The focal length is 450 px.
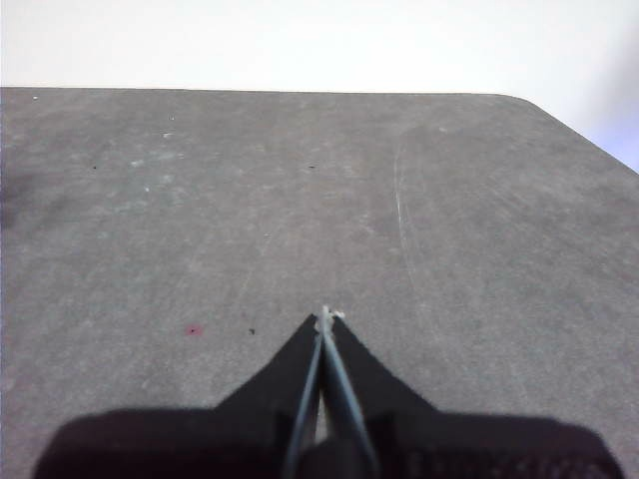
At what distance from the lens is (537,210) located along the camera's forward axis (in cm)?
44.1

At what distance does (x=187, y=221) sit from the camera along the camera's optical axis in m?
0.394

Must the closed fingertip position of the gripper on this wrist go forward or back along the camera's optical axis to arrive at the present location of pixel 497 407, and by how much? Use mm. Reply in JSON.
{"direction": "forward", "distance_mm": 130}

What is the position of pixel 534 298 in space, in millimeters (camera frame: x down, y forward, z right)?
(45, 332, 152)

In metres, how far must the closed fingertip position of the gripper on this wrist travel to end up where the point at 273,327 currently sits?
0.178

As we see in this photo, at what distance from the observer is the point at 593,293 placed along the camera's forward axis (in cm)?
34.0

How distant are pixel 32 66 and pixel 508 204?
2.264ft

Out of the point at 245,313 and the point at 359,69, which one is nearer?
the point at 245,313

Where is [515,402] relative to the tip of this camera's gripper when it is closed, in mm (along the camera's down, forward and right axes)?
(64, 134, 106)

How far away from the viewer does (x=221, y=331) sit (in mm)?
290

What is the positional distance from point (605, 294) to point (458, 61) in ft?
1.583

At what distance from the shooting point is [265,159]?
50.8 centimetres

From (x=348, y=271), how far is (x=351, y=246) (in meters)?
0.034

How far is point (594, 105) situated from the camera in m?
0.760

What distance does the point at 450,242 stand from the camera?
387mm

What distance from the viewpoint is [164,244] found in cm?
36.4

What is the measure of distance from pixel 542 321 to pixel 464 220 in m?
0.133

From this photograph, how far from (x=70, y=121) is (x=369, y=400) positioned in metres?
0.620

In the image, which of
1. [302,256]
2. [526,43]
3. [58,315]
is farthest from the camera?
[526,43]

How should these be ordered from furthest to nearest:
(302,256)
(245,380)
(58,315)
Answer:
(302,256) → (58,315) → (245,380)

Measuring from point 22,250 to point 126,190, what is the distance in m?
0.112

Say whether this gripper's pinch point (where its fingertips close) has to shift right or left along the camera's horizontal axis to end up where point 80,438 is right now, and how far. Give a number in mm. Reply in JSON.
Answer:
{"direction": "left", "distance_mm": 30}

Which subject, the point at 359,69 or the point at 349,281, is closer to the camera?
the point at 349,281

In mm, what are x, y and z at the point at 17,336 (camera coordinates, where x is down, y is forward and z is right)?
(61, 277, -190)

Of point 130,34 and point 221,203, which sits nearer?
point 221,203

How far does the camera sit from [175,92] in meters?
0.703

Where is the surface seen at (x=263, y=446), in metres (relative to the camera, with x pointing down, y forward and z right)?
(0.024, 0.053, -0.008)
